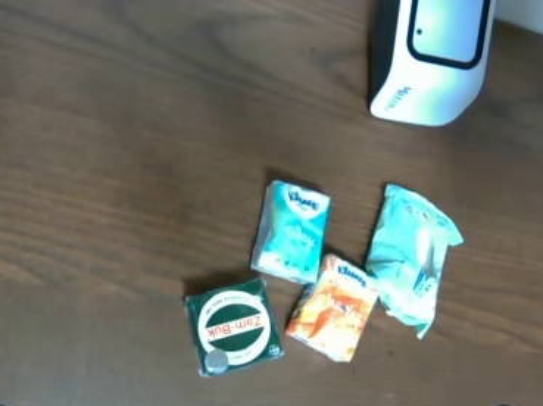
What depth would a depth sensor at the camera report for the white scanner at x=430, y=31?
Answer: Approximately 40.0 cm
To pick up the tissue packet at x=414, y=236, how wide is it across?
Answer: Approximately 6.0 cm
Let's figure out how wide the orange packet at x=336, y=303 is.
Answer: Approximately 5.4 cm
Could you estimate how far the orange packet at x=336, y=303 is from the camera?
Answer: Approximately 37.6 cm
What's the depth of the tissue packet at x=414, y=236 in this frame?
Answer: Approximately 39.9 cm
